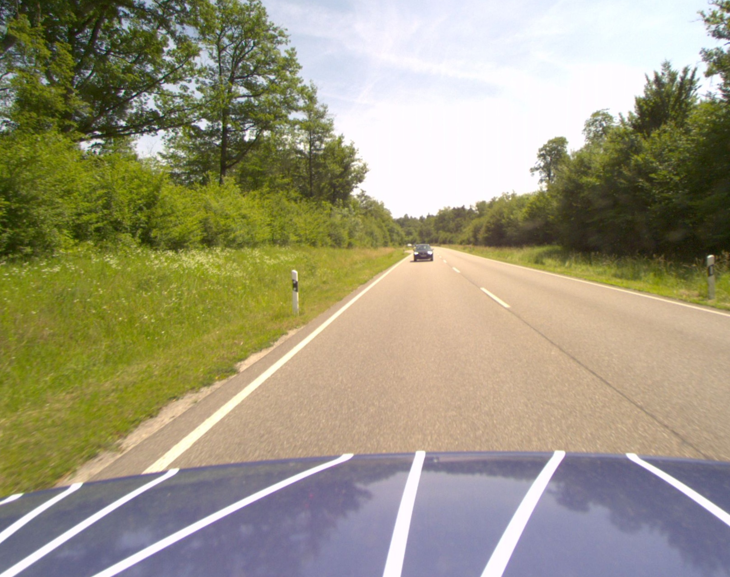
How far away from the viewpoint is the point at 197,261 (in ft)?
47.5

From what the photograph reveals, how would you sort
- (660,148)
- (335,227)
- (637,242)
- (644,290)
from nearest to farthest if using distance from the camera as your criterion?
(644,290), (660,148), (637,242), (335,227)

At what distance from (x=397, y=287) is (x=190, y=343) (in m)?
8.74

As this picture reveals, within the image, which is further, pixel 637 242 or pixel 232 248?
pixel 637 242

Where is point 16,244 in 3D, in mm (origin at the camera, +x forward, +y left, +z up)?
(10330, 7634, 1046)

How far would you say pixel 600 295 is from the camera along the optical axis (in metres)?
11.0

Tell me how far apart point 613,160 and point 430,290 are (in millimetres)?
16340

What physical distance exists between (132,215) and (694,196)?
21.3 meters

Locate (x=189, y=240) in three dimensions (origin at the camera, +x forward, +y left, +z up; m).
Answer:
(17.00, 6.62, 1.93)

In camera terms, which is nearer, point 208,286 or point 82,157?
point 208,286

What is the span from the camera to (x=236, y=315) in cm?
1126

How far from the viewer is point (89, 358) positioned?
804cm

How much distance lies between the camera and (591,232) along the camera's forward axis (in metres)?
29.1

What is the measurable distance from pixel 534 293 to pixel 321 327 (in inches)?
277

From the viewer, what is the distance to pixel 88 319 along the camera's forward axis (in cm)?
802

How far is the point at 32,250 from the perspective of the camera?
35.9 feet

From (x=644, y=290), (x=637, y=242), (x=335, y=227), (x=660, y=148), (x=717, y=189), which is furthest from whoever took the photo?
(x=335, y=227)

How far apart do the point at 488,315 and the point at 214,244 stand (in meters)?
14.3

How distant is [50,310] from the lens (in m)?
8.81

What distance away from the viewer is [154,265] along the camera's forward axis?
40.7 ft

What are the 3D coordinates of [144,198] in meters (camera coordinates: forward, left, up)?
(15.58, 7.62, 3.28)

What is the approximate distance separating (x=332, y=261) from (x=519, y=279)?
15.7 meters
